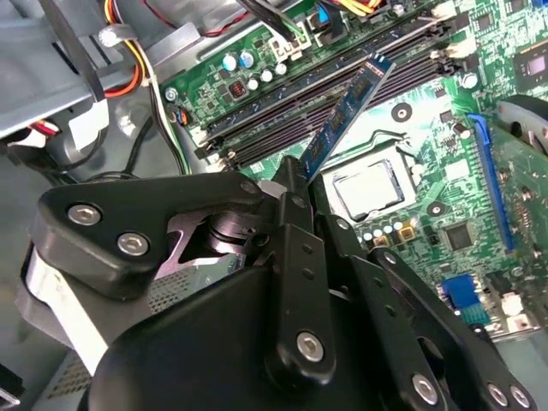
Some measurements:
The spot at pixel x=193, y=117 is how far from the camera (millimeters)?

214 millimeters

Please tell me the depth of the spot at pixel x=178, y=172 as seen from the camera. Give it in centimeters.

24.7 centimeters

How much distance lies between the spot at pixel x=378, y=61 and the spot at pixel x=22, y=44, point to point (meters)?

0.143 meters

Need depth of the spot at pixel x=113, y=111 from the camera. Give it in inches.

8.9 inches

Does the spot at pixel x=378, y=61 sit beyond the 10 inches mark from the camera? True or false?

False

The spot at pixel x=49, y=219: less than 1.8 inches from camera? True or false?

False

